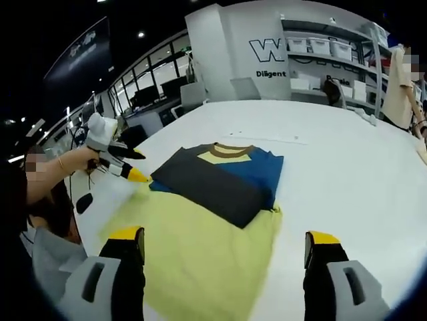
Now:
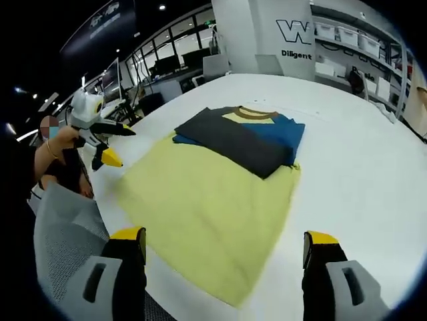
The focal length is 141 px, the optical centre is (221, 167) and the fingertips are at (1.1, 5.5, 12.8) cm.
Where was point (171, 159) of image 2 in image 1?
[149, 211]
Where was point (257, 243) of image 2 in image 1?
[242, 293]
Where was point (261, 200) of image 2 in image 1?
[242, 252]
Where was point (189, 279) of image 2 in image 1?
out of view
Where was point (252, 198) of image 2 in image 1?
[232, 251]
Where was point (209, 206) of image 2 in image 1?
[190, 262]
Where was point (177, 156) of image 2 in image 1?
[155, 208]
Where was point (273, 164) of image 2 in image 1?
[251, 211]
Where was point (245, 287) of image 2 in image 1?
out of view
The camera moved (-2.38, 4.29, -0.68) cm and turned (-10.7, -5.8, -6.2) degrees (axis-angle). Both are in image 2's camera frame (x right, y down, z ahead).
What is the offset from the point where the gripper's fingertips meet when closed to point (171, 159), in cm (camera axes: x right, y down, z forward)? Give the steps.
Match in image 1: (149, 211)
Lens distortion: too large to triangulate
Depth ≈ 31.1 cm
Right of the camera ≈ -11.7 cm
Down from the camera ≈ -1.9 cm
Offset = (right, down, depth) - fingertips = (-11.7, -1.9, 31.1) - (1.1, 5.5, 12.8) = (-12.8, -7.4, 18.3) cm
If I closed now, would that point be between the fingertips? no
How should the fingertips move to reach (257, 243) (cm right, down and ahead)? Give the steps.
Match in image 1: (242, 293)
Lens distortion: too large to triangulate
Depth ≈ 16.1 cm
Right of the camera ≈ 4.6 cm
Down from the camera ≈ 9.8 cm
Offset = (right, down, depth) - fingertips = (4.6, 9.8, 16.1) - (1.1, 5.5, 12.8) = (3.5, 4.3, 3.3) cm
If I closed now, would that point be between the fingertips? no
